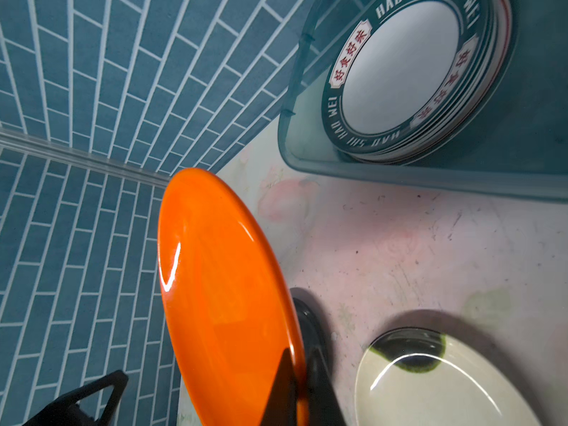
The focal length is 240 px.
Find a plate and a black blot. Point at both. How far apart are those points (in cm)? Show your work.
Plate: pixel (427, 380), depth ~ 22.3 cm
Black blot: pixel (403, 342), depth ~ 23.2 cm
Offset across the image ~ 3.4 cm
Depth offset = 23.2 - 22.3 = 0.9 cm
Total distance = sqrt(offset across the image**2 + depth offset**2) = sqrt(3.4**2 + 0.9**2) = 3.5 cm
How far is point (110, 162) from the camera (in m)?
0.706
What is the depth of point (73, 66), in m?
0.431
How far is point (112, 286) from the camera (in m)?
0.664
